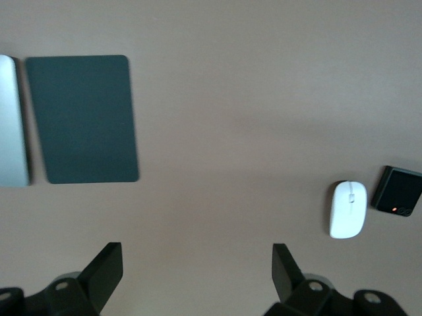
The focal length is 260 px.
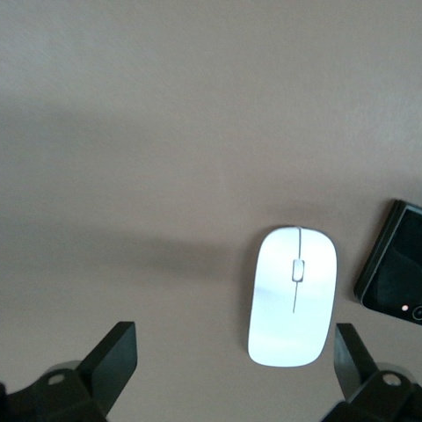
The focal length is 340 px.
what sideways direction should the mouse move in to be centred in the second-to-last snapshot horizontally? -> Left
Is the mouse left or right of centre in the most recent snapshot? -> Right
